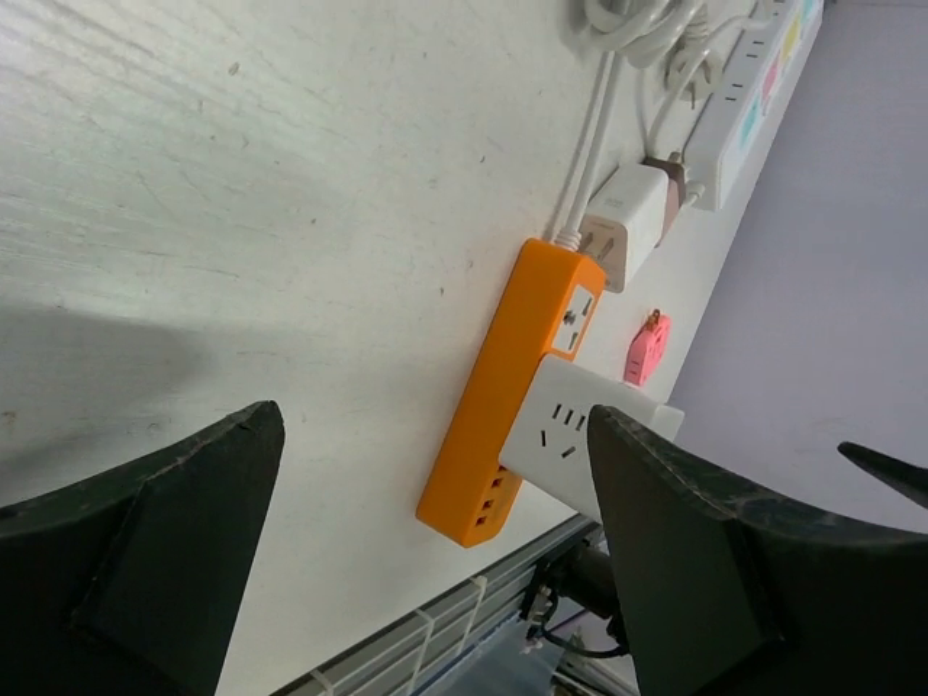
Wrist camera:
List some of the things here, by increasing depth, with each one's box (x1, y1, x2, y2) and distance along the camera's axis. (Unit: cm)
1. white plug adapter: [499, 355, 683, 521], 26.4 cm
2. orange power strip: [416, 239, 606, 547], 27.4 cm
3. white plug adapter: [579, 164, 670, 293], 30.8 cm
4. white power strip: [684, 0, 822, 212], 43.1 cm
5. pink plug adapter: [624, 310, 671, 386], 52.7 cm

